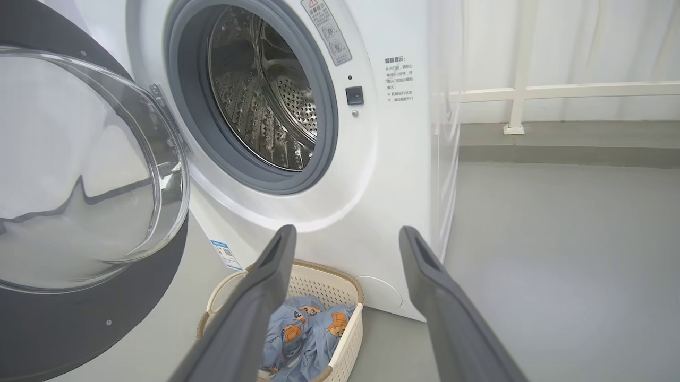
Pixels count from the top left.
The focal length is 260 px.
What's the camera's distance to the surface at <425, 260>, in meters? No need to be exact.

0.09 m.

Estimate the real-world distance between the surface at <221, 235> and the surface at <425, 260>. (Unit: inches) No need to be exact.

27 in.

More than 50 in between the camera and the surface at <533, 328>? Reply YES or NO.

NO.

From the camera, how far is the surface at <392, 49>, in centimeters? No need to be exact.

28 cm.

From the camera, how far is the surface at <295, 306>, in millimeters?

555 mm.

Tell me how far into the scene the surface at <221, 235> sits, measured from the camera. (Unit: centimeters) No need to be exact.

69 cm.

